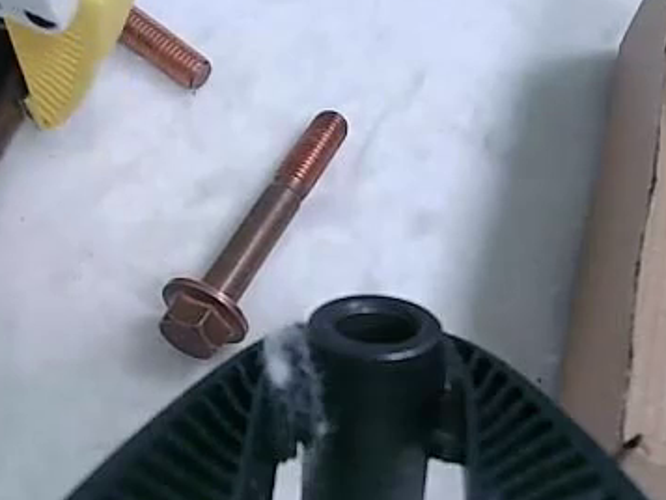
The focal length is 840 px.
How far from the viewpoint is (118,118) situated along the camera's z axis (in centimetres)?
23.2

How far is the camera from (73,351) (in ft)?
0.641

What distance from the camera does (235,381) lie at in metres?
0.120

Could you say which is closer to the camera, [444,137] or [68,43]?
[68,43]

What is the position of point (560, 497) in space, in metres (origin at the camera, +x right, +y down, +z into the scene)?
(0.026, 0.028, 0.094)

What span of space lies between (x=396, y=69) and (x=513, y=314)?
0.086 meters

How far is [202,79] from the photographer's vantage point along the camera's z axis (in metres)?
0.235

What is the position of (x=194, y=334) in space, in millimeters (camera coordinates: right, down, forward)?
(-30, 18, 185)

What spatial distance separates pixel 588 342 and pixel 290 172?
0.084m

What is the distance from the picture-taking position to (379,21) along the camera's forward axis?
0.854 feet

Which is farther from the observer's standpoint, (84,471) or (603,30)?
(603,30)

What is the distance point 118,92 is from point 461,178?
3.83 inches

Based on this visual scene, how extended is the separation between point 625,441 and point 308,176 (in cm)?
10.5

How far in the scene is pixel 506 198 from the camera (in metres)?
0.226

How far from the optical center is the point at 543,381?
0.198 meters

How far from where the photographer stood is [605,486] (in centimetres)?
9.6

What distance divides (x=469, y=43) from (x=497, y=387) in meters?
0.165

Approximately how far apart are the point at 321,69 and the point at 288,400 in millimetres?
149

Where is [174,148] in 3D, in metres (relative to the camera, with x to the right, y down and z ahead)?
(-0.042, -0.027, 0.228)

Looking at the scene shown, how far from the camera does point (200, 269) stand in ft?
0.684
